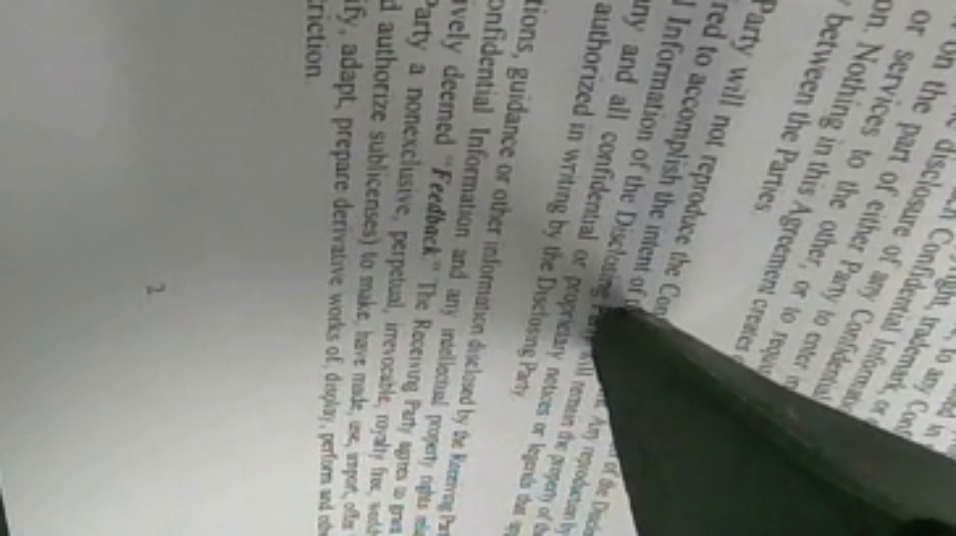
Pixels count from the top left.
Is the fingertip distance to the printed sheet at (277, 82) shorter than 83 millimeters? Answer yes or no.

yes

